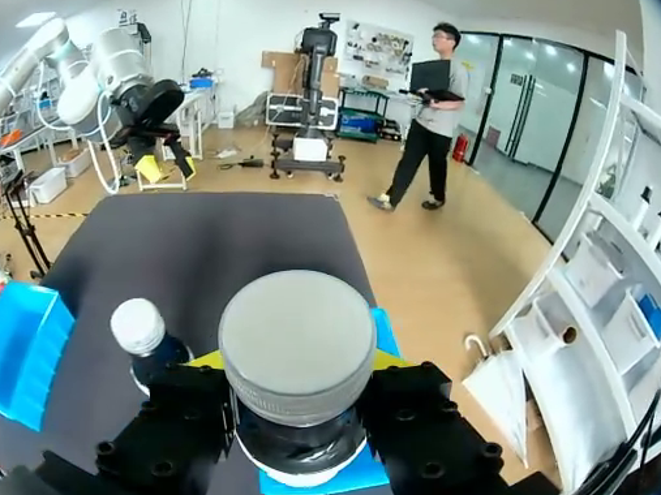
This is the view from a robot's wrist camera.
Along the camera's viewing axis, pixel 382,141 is 151.7 inches out.
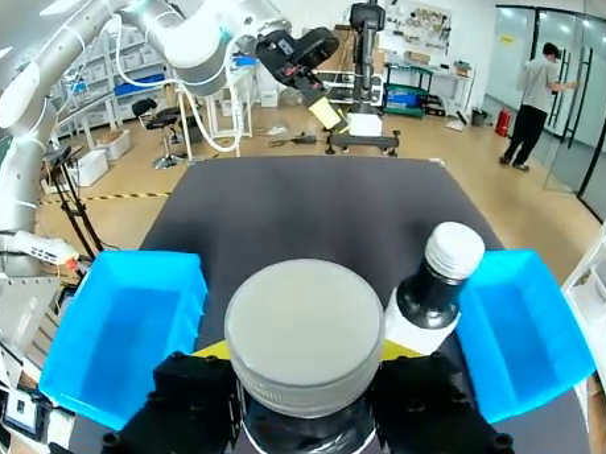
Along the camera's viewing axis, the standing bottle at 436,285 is 7.0 inches out.
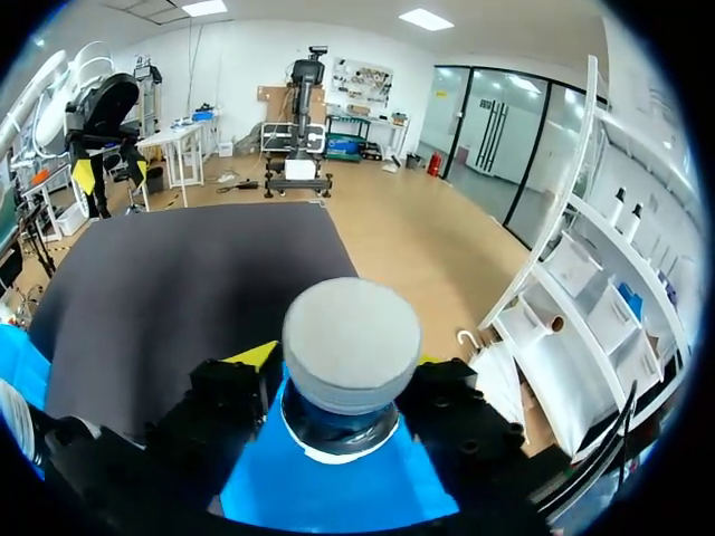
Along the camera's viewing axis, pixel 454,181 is 141.8 inches out.
